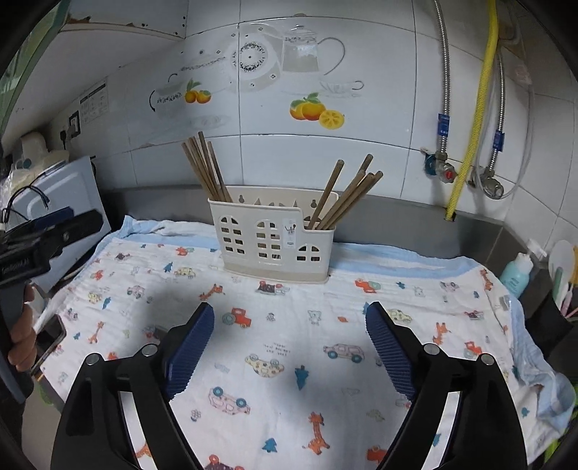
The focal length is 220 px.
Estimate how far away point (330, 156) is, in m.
0.393
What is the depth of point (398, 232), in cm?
42.7
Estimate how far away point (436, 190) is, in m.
0.381
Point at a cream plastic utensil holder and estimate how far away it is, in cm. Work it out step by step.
Position in the image: (266, 240)
Edges: (216, 230), (332, 237)
Size in the image = √((332 - 216)² + (237 - 230)²) = 116 px
Actual size ≈ 18.6 cm
Distance = focal length · actual size / size in the image = 220 · 18.6 / 116 = 35.3 cm
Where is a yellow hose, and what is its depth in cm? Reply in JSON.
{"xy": [450, 208], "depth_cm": 37.6}
